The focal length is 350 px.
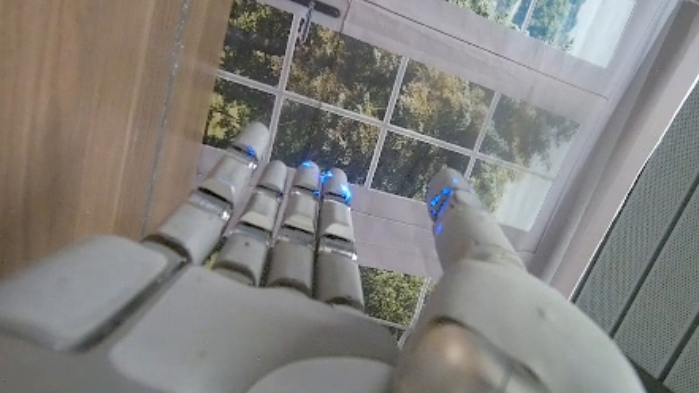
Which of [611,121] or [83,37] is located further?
[611,121]

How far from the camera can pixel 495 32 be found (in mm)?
648

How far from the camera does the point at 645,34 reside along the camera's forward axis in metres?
0.69

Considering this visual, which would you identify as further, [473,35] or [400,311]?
[400,311]

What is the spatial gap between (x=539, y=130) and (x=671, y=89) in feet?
0.84

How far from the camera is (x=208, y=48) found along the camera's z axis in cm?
46.8

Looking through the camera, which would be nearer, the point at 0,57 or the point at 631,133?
the point at 0,57

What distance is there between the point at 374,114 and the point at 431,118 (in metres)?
0.11

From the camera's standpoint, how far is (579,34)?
67.5 centimetres

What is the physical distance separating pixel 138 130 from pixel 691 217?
161.1cm

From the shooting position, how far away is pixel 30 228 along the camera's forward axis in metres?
0.17

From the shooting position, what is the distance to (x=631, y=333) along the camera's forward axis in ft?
4.20

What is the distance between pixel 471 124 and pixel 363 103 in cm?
21.7

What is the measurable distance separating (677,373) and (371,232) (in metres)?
1.18

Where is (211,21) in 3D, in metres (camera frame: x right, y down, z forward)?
(-0.172, -0.202, 0.445)

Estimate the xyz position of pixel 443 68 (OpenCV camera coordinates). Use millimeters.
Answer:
(169, -213, 651)

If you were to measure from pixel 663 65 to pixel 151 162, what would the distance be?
906 mm

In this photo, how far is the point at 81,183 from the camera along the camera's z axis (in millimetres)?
213

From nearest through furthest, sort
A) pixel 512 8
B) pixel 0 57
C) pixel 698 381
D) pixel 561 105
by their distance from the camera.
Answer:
pixel 0 57
pixel 512 8
pixel 561 105
pixel 698 381

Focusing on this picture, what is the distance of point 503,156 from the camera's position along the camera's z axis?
72.5 cm

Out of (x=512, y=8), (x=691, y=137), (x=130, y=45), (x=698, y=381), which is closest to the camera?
(x=130, y=45)

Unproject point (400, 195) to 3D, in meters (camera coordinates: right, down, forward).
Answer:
(0.100, -0.001, 0.708)

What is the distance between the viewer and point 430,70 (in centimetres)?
64.8
